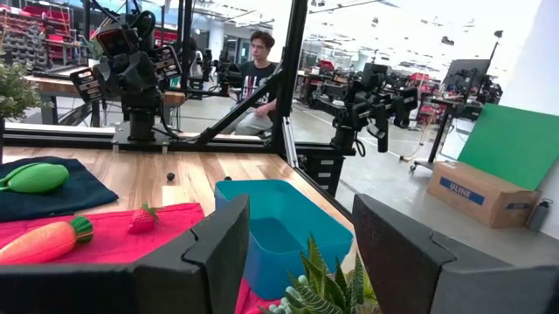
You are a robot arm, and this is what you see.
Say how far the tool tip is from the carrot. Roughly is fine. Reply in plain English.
About 340 millimeters straight-line.

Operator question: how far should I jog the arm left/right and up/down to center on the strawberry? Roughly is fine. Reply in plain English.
It needs 202 millimeters to the left and 154 millimeters down.

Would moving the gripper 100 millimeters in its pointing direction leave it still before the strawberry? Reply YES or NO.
YES.

